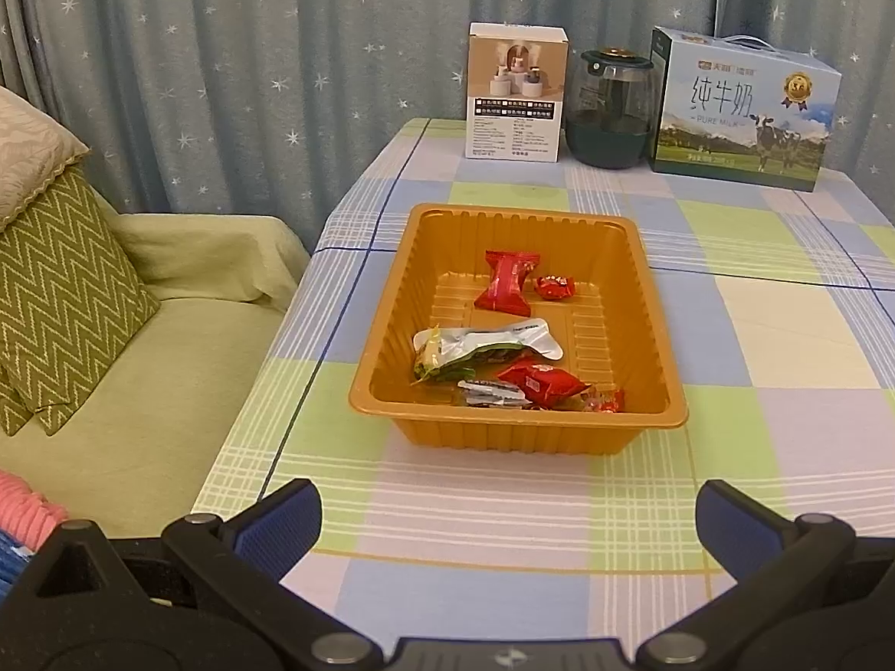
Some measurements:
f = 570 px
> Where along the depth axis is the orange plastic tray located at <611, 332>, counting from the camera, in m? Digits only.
0.504
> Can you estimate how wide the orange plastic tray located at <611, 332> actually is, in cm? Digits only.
21.6
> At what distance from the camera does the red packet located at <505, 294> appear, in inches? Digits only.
20.3
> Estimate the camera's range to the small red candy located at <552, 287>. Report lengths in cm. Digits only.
53.5
